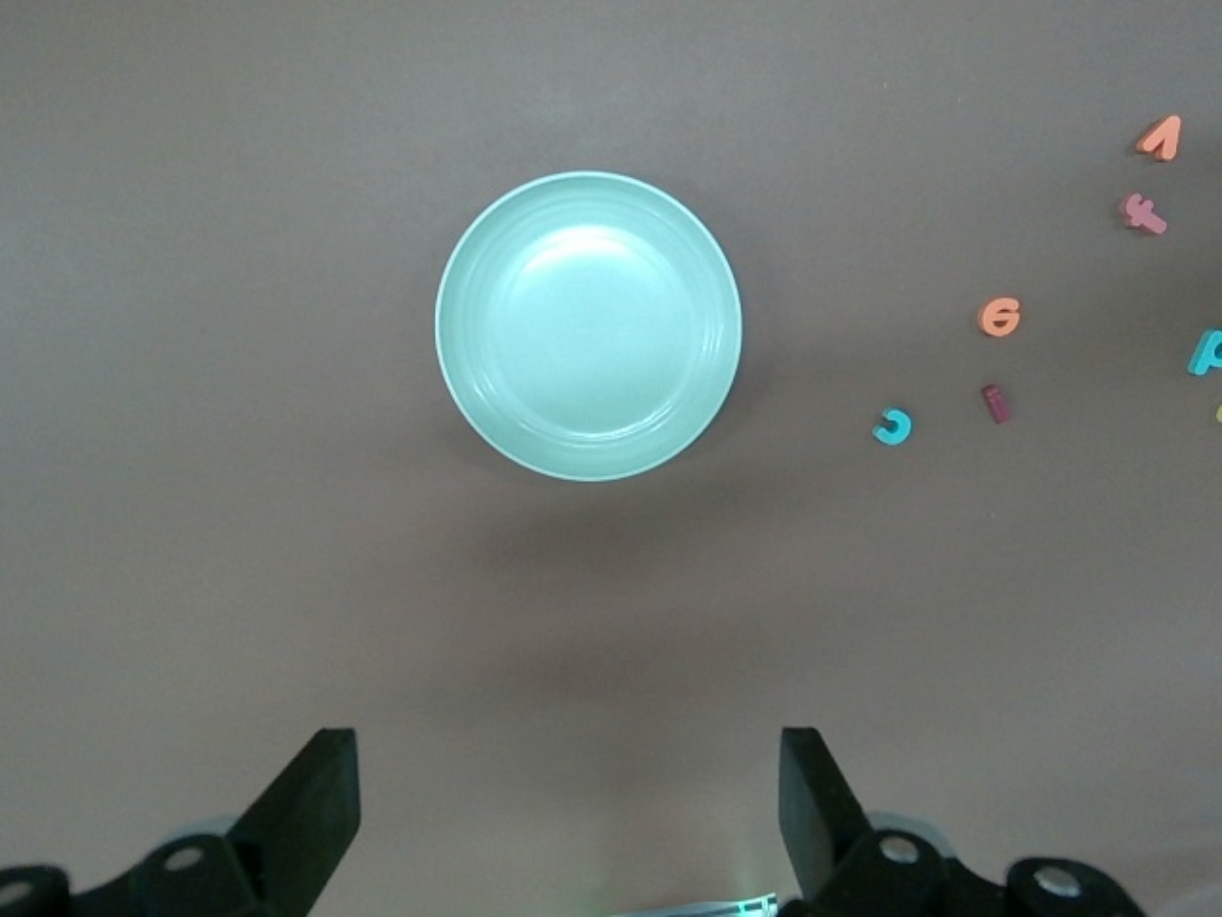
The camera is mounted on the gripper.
What does the green plate measure across?
It's about 19.6 centimetres across.
What is the distance between the camera and the green plate?
Roughly 49.3 centimetres from the viewpoint.
